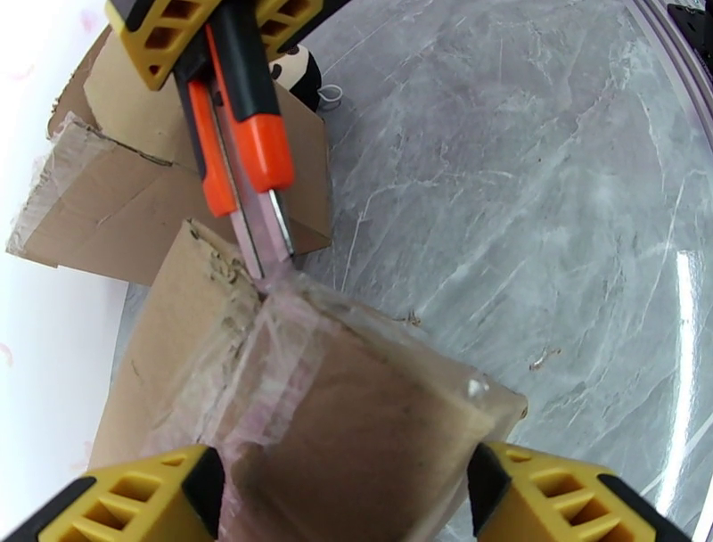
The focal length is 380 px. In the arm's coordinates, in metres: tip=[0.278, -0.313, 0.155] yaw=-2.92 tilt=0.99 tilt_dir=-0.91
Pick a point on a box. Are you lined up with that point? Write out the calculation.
Box: pixel (357, 409)
Spot straight below the gripper: (356, 463)
Error right in the picture ≈ 0.004 m
Error up in the picture ≈ 0.014 m
Picture right, in the arm's axes = (cos(yaw), sin(yaw)) = (cos(-2.92), sin(-2.92)) = (-0.976, -0.220)
Picture up, in the arm's axes = (-sin(yaw), cos(yaw)) = (0.220, -0.976)
Move = error right × picture right + error up × picture up = 0.004 × (-0.976, -0.220) + 0.014 × (0.220, -0.976) = (-0.001, -0.015) m
Goal = tip + move = (0.278, -0.313) + (-0.001, -0.015) = (0.277, -0.328) m
Length of the move = √((-0.001)² + (-0.015)²) = 0.015 m
Lined up (within 0.02 m)? 0.015 < 0.02, so yes
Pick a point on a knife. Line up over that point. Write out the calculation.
Knife: pixel (266, 153)
Spot straight below the gripper: (356, 463)
Error right in the picture ≈ -0.004 m
Error up in the picture ≈ 0.074 m
Picture right, in the arm's axes = (cos(yaw), sin(yaw)) = (cos(-2.92), sin(-2.92)) = (-0.976, -0.220)
Picture up, in the arm's axes = (-sin(yaw), cos(yaw)) = (0.220, -0.976)
Move = error right × picture right + error up × picture up = -0.004 × (-0.976, -0.220) + 0.074 × (0.220, -0.976) = (0.020, -0.071) m
Goal = tip + move = (0.278, -0.313) + (0.020, -0.071) = (0.298, -0.384) m
Length of the move = √(0.020² + (-0.071)²) = 0.074 m
Already lined up (within 0.02 m)? 0.074 ≥ 0.02, so no
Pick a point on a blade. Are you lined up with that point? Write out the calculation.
Blade: pixel (265, 235)
Spot straight below the gripper: (356, 463)
Error right in the picture ≈ -0.014 m
Error up in the picture ≈ 0.060 m
Picture right, in the arm's axes = (cos(yaw), sin(yaw)) = (cos(-2.92), sin(-2.92)) = (-0.976, -0.220)
Picture up, in the arm's axes = (-sin(yaw), cos(yaw)) = (0.220, -0.976)
Move = error right × picture right + error up × picture up = -0.014 × (-0.976, -0.220) + 0.060 × (0.220, -0.976) = (0.027, -0.055) m
Goal = tip + move = (0.278, -0.313) + (0.027, -0.055) = (0.305, -0.368) m
Length of the move = √(0.027² + (-0.055)²) = 0.061 m
Lined up (within 0.02 m)? 0.061 ≥ 0.02, so no
